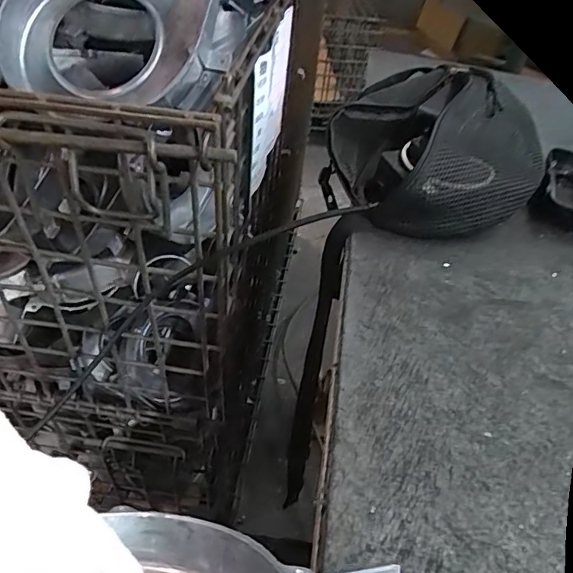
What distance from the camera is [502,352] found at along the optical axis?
0.343 meters

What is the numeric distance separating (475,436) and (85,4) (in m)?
0.434

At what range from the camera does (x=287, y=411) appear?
1224 millimetres

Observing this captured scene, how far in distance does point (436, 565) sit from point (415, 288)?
0.186 meters

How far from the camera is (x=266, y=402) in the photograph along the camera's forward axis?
47.36 inches

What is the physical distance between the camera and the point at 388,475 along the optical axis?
0.904 feet

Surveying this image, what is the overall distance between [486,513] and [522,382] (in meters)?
0.096

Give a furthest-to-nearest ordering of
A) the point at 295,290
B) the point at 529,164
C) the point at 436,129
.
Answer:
1. the point at 295,290
2. the point at 529,164
3. the point at 436,129

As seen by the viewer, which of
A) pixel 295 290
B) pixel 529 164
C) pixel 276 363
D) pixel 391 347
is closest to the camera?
pixel 391 347

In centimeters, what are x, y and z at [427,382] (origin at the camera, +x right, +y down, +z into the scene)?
(8.9, 6.1, 31.9)

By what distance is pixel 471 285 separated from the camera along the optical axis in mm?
384

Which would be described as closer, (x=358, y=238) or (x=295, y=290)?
(x=358, y=238)

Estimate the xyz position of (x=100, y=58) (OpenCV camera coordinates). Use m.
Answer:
(-0.181, -0.223, 0.495)

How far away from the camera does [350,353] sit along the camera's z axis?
32.7 centimetres

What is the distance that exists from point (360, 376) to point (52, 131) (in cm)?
26.9

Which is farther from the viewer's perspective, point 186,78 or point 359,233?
point 359,233

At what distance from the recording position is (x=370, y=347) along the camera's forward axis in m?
0.332

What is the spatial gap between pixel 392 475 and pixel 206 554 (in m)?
0.107

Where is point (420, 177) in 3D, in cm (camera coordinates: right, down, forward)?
(10.1, -8.2, 38.3)

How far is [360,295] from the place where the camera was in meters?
0.360

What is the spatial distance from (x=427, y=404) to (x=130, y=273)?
319 millimetres

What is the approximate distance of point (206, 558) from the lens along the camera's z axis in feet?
0.876

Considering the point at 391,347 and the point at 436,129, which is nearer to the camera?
the point at 391,347
